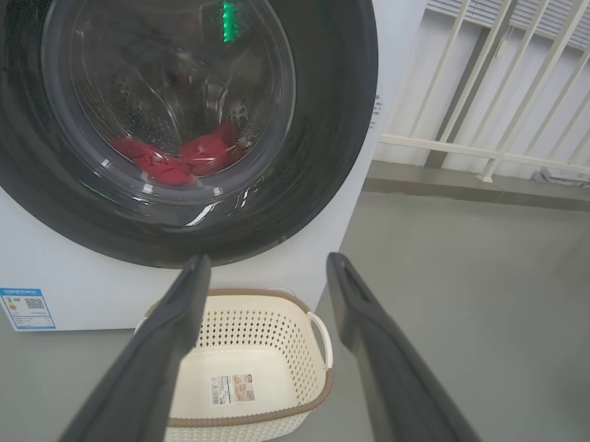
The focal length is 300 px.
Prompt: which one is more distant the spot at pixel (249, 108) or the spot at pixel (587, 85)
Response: The spot at pixel (587, 85) is further.

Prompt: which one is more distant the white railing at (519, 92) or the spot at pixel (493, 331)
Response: The white railing at (519, 92) is further.

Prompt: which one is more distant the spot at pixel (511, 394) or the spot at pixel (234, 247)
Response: The spot at pixel (511, 394) is further.

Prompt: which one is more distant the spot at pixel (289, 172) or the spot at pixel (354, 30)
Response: The spot at pixel (289, 172) is further.

